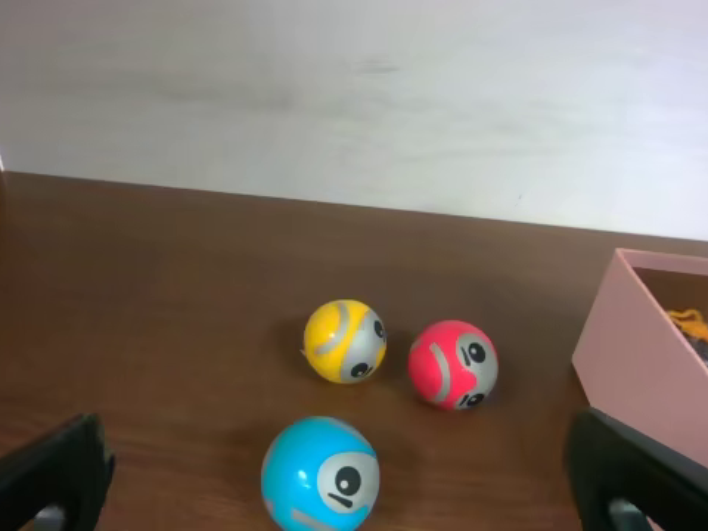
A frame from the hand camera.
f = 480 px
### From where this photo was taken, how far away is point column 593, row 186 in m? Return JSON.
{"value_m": 0.604}

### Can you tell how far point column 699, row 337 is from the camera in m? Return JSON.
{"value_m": 0.313}

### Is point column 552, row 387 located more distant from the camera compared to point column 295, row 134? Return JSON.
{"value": false}

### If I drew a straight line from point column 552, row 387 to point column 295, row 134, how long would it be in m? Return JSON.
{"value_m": 0.427}

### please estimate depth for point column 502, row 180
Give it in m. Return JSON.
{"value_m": 0.614}

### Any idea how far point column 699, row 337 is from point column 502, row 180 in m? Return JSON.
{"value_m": 0.341}

